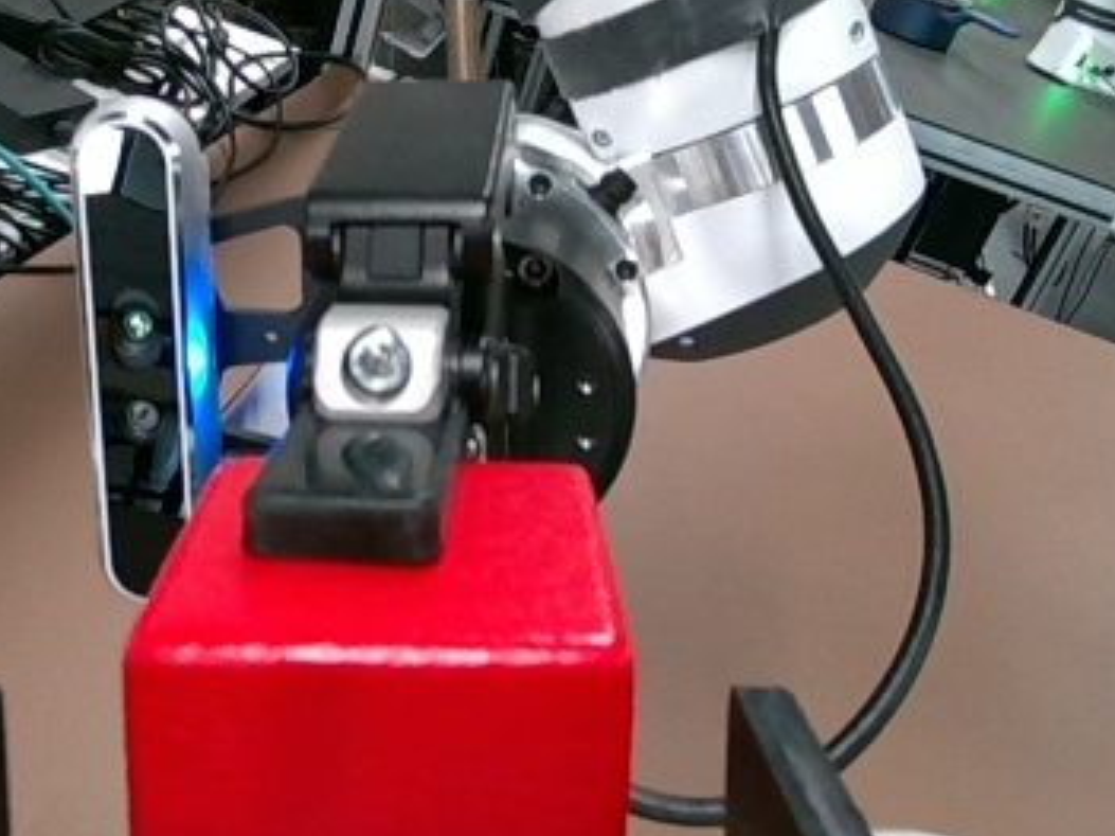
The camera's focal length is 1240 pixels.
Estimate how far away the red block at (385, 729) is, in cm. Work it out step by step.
Actual span ~ 5.8 cm
Edges: (128, 729), (630, 729)
Span in the image = 630 - 128 = 502 px
Distance from the camera = focal length * actual span / span in the image = 1240 * 5.8 / 502 = 14.3 cm
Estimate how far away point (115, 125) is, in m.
0.236
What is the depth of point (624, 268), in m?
0.298
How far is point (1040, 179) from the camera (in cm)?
183.7
